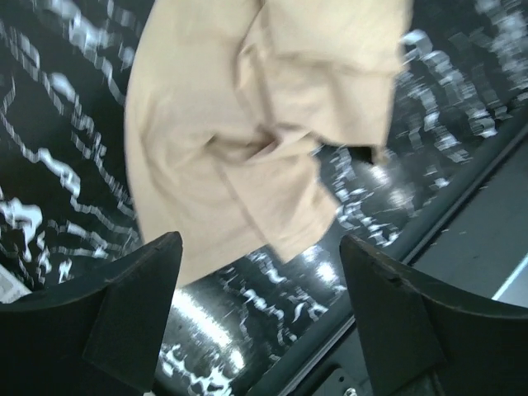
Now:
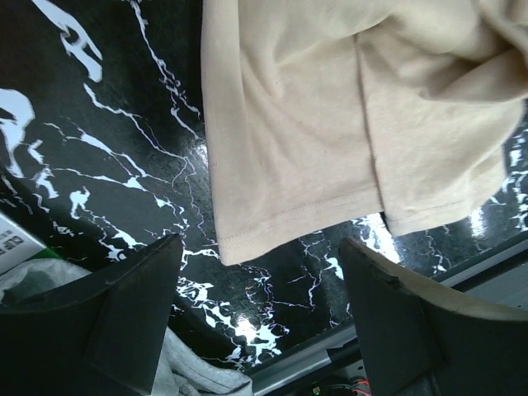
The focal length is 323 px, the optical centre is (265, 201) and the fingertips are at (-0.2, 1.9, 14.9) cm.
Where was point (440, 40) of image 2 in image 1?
[241, 138]
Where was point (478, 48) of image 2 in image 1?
[262, 138]
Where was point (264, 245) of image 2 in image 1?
[187, 277]
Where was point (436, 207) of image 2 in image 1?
[299, 231]
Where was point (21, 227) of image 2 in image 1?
[29, 289]
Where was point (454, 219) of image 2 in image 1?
[316, 237]
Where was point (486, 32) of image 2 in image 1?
[262, 131]
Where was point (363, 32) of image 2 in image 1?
[208, 144]
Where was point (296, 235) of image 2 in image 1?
[209, 270]
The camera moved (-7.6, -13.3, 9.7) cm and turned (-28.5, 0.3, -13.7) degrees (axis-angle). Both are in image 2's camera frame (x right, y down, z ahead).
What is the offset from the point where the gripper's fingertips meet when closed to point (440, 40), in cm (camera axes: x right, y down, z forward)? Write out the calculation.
In image 1: (241, 138)
Lens distortion: small
Without the rotation = (241, 138) rotated by (28.5, -0.3, 13.7) degrees = (275, -70)
Parallax in x = 275 - 440 = -165 px
Pixels from centre = 275 - 265 = 10 px
Depth = (focal length * move right - pixels from centre * move ahead) / parallax = (323 * (-7.6) - 10 * 9.7) / (-165) = (-2454.8 - 97) / (-165) = -2551.8 / (-165) = 15.5 cm
Right of the camera = (x - centre x) * depth / focal length = (440 - 265) * 15.5 / 323 = 8.4 cm
Down from the camera = (y - centre y) * depth / focal length = (40 - 201) * 15.5 / 323 = -7.7 cm
From the fingertips = (right, down, depth) - fingertips = (8.4, -7.7, 15.5) - (-0.2, 1.9, 14.9) = (8.6, -9.6, 0.6) cm
Is that point where the fingertips would close? no
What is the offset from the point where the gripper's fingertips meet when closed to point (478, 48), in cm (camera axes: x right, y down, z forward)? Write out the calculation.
In image 1: (262, 138)
Lens distortion: small
Without the rotation = (262, 138) rotated by (28.5, -0.3, 13.7) degrees = (301, -62)
Parallax in x = 301 - 478 = -177 px
Pixels from centre = 301 - 265 = 36 px
Depth = (focal length * move right - pixels from centre * move ahead) / parallax = (323 * (-7.6) - 36 * 9.7) / (-177) = (-2454.8 - 349.2) / (-177) = -2804 / (-177) = 15.8 cm
Right of the camera: about 10.6 cm
Down from the camera: about -7.6 cm
From the fingertips = (right, down, depth) - fingertips = (10.6, -7.6, 15.8) - (-0.2, 1.9, 14.9) = (10.8, -9.5, 0.9) cm
Is that point where the fingertips would close? no
